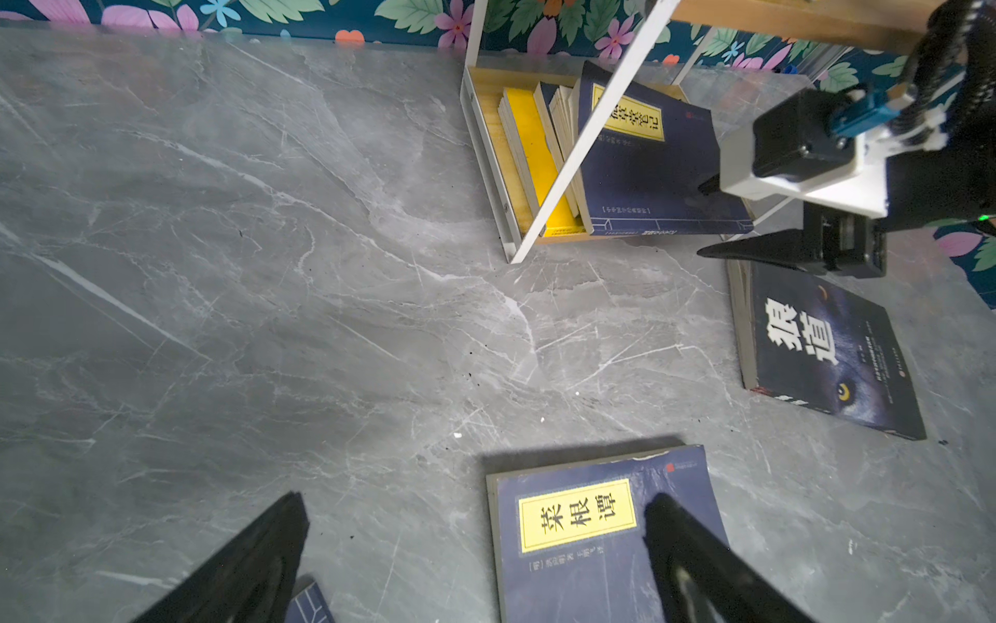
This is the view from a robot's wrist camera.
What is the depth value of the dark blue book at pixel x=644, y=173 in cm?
29.3
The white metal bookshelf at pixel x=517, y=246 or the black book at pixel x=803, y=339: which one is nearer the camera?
white metal bookshelf
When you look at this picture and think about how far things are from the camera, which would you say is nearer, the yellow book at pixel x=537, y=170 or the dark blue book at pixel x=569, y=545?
dark blue book
